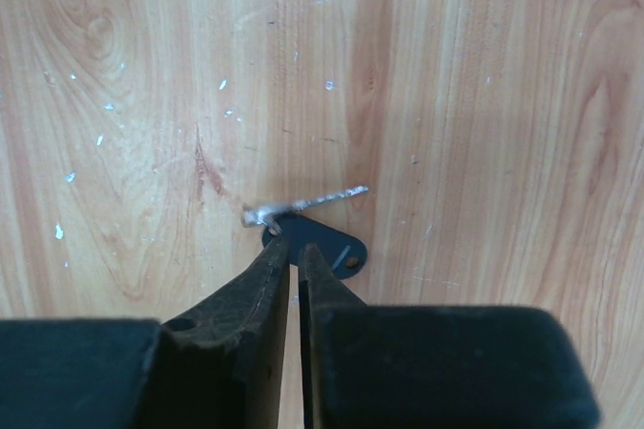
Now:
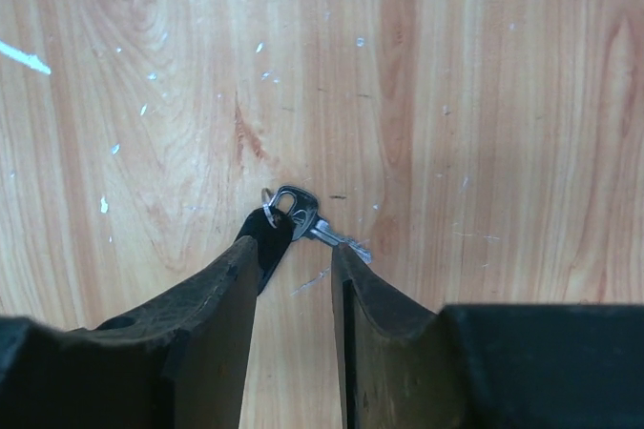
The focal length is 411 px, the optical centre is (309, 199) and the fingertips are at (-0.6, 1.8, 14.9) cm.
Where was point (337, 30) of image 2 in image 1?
[305, 72]
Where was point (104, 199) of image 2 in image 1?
[59, 226]
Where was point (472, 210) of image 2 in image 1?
[434, 256]
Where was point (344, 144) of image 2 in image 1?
[308, 186]
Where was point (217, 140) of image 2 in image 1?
[176, 175]
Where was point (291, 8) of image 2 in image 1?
[258, 45]
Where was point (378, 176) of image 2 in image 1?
[341, 220]
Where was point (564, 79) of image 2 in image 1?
[536, 135]
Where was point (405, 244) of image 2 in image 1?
[364, 285]
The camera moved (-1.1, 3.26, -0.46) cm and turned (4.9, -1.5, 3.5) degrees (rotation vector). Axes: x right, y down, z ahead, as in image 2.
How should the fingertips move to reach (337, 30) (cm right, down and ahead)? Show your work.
In image 1: (305, 72)
Lens distortion: small
Corrected for the turn = (305, 72) rotated by (-4.9, 1.5, -3.5) degrees = (309, 110)
Parallax in y = 110 - 30 = 80 px
Pixels from centre = 110 - 199 = -89 px
Depth = (focal length · move down - pixels from centre · move ahead) / parallax = (411 · 3.26 - (-89) · (-0.46)) / 80 = (1339.86 - 40.94) / 80 = 1298.92 / 80 = 16.2 cm
Right of the camera = (x - centre x) · depth / focal length = (337 - 309) · 16.2 / 411 = 1.1 cm
Down from the camera = (y - centre y) · depth / focal length = (30 - 199) · 16.2 / 411 = -6.7 cm
Offset = (right, down, depth) - fingertips = (1.1, -6.7, 16.2) - (-0.6, 1.8, 14.9) = (1.7, -8.5, 1.3) cm
If I closed now, would that point be between the fingertips? no
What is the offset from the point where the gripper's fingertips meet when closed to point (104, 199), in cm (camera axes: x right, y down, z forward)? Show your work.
In image 1: (59, 226)
Lens distortion: small
Corrected for the turn = (59, 226) rotated by (-4.9, 1.5, -3.5) degrees = (74, 276)
Parallax in y = 276 - 199 = 77 px
Pixels from centre = 276 - 199 = 77 px
Depth = (focal length · move down - pixels from centre · move ahead) / parallax = (411 · 3.26 - 77 · (-0.46)) / 77 = (1339.86 - (-35.42)) / 77 = 1375.28 / 77 = 17.9 cm
Right of the camera = (x - centre x) · depth / focal length = (104 - 309) · 17.9 / 411 = -8.9 cm
Down from the camera = (y - centre y) · depth / focal length = (199 - 199) · 17.9 / 411 = 0.0 cm
Offset = (right, down, depth) - fingertips = (-8.9, 0.0, 17.9) - (-0.6, 1.8, 14.9) = (-8.3, -1.8, 3.0) cm
If I closed now, would that point be between the fingertips? no
